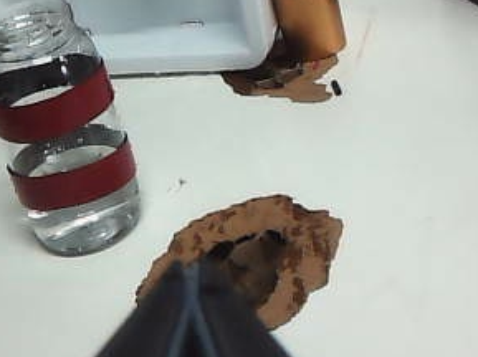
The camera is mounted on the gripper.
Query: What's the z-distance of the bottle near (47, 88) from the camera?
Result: 0.360 m
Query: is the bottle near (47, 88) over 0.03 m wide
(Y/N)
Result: Y
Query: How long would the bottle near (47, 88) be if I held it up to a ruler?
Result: 0.134 m
